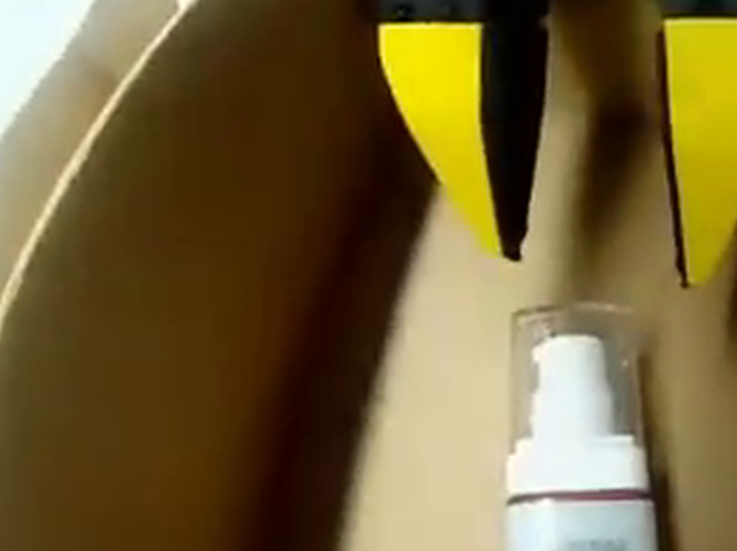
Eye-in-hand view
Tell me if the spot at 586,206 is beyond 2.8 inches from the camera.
Yes.
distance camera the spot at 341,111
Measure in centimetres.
About 16.0 centimetres from the camera.
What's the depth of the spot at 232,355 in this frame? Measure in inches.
Looks like 5.1 inches.
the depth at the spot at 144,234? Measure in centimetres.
The depth is 10.6 centimetres.
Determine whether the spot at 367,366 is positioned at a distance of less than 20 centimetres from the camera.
Yes.
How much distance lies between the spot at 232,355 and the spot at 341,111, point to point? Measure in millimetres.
Close to 72 millimetres.
